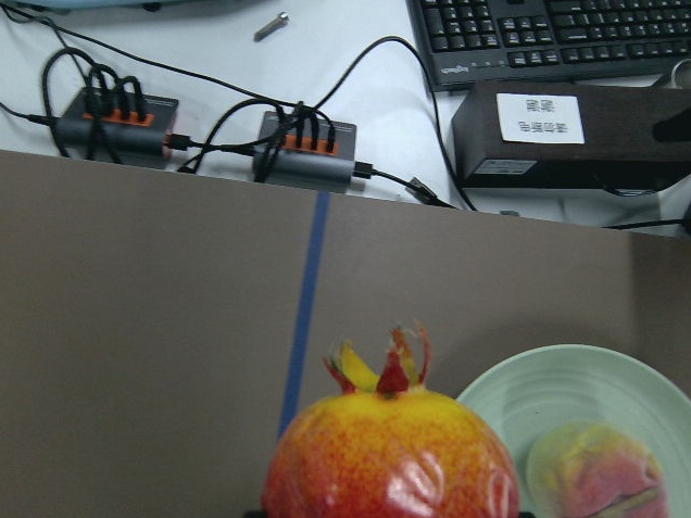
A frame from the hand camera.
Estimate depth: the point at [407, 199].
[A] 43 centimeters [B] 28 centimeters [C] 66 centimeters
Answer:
A
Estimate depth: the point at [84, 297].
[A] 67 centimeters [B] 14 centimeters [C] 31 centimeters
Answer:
C
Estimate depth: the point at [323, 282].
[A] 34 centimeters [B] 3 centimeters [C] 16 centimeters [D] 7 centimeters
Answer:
A
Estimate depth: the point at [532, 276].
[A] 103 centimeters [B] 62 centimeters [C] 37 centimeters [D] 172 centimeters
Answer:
C
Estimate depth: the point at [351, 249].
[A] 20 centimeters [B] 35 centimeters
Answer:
B
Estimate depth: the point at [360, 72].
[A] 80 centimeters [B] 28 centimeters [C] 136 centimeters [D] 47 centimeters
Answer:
D
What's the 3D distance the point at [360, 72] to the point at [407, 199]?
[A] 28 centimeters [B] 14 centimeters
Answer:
B
